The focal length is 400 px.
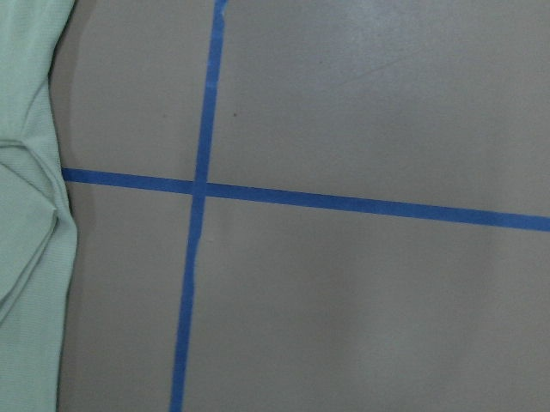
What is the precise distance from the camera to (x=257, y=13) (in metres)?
0.30

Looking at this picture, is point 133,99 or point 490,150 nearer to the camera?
point 490,150

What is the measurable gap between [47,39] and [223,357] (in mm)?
281

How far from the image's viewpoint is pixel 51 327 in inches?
11.94

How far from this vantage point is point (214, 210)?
29.5 centimetres

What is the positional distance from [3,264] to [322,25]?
30.6 centimetres

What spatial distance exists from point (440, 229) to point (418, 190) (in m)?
0.03

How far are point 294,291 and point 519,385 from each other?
167 millimetres

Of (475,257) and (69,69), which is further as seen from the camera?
(69,69)

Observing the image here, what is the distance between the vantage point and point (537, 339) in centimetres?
27.2

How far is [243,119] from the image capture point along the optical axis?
0.30m

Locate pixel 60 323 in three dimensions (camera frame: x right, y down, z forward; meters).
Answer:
(-0.164, 0.091, 0.303)

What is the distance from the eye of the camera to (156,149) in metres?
0.30

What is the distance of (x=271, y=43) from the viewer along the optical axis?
296 mm

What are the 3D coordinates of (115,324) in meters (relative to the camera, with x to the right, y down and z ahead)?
(-0.121, 0.090, 0.299)

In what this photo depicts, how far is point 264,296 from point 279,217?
59mm

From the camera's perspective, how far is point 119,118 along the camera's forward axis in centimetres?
30.5

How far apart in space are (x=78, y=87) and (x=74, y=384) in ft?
0.75

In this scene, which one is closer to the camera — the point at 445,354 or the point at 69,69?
the point at 445,354

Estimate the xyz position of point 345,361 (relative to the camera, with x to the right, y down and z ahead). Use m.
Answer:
(0.050, 0.112, 0.283)

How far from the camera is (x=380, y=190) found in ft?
0.93
